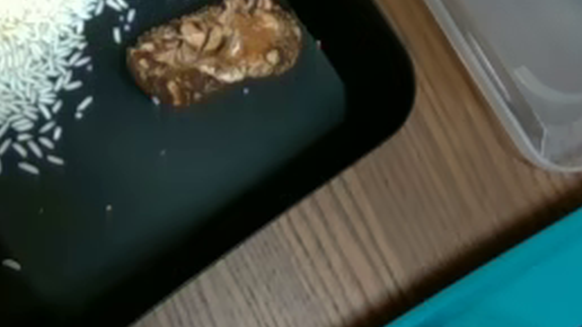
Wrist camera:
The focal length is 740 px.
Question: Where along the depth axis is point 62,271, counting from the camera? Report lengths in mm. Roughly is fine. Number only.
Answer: 263

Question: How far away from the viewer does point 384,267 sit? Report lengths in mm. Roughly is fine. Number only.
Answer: 303

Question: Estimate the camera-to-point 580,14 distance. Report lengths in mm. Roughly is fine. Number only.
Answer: 270

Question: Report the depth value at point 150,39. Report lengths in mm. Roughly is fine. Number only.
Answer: 265

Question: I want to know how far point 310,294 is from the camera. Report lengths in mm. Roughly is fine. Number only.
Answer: 292

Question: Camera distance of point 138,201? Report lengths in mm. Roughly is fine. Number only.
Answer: 274

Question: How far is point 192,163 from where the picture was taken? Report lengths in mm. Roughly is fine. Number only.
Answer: 282

